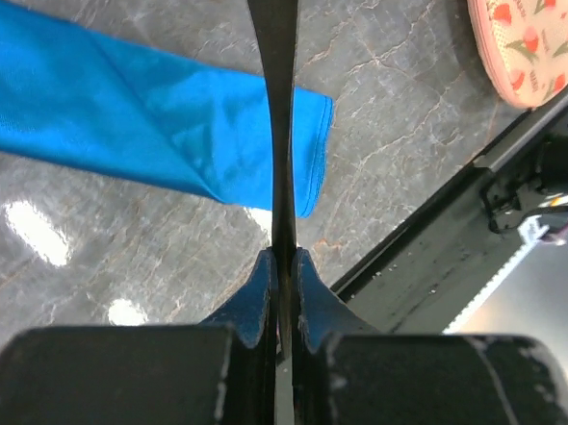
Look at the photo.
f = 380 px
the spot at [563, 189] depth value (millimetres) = 390
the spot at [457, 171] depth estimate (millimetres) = 371
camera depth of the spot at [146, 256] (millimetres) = 258
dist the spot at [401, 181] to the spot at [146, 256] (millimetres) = 226
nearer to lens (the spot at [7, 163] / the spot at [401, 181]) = spot at [7, 163]
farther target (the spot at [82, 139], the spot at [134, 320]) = spot at [134, 320]
